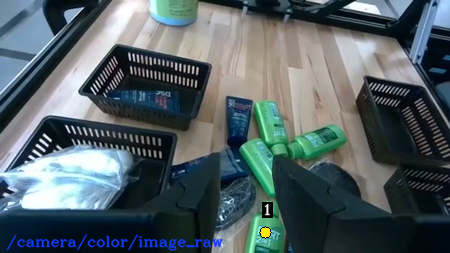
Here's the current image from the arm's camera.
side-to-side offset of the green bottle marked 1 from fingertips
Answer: 3.2 cm to the right
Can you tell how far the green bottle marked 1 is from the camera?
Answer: 24.7 cm
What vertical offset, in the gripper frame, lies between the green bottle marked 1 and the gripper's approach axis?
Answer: 13.6 cm down
